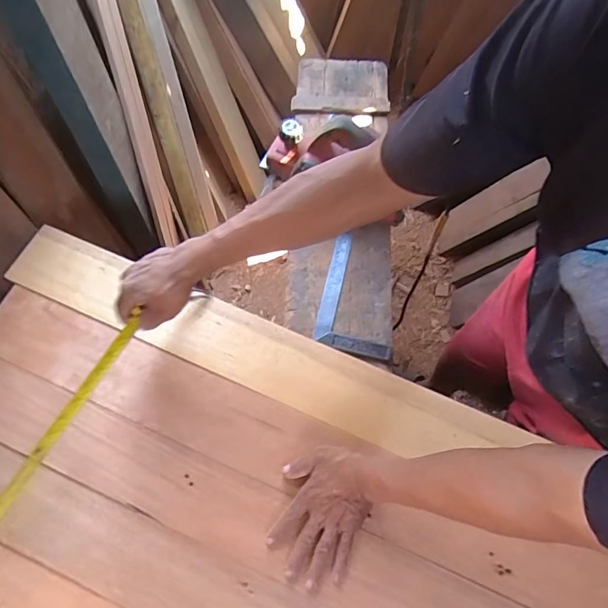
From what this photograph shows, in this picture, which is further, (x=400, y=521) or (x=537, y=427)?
(x=537, y=427)

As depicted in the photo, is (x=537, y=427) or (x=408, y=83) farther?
(x=408, y=83)

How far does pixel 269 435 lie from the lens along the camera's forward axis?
0.666 metres

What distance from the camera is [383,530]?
2.043ft

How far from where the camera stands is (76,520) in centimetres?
61.9

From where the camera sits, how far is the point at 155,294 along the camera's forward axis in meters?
0.534

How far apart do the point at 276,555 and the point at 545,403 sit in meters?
0.474

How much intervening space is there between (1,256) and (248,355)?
452 mm

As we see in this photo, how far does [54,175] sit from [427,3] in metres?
1.261

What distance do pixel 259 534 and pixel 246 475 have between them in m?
0.080

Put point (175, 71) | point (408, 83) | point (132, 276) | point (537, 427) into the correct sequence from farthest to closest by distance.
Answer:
1. point (408, 83)
2. point (175, 71)
3. point (537, 427)
4. point (132, 276)

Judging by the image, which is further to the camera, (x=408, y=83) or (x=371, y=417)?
(x=408, y=83)

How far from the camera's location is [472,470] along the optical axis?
442mm

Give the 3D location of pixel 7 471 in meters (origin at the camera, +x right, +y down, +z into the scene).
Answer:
(-0.428, 0.241, 0.640)

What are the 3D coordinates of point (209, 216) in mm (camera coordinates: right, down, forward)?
(-256, -237, 1201)

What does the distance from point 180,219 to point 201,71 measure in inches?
15.01

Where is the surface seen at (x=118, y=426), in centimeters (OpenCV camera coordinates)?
(-27.5, 18.2, 65.7)

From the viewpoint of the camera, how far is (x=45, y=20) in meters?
0.633

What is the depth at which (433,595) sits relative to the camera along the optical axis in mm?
596

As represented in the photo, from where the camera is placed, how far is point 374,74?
96.2cm

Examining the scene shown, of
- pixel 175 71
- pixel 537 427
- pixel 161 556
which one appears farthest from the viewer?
pixel 175 71

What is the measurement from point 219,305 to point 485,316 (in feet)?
1.558

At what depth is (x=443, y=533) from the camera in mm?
623
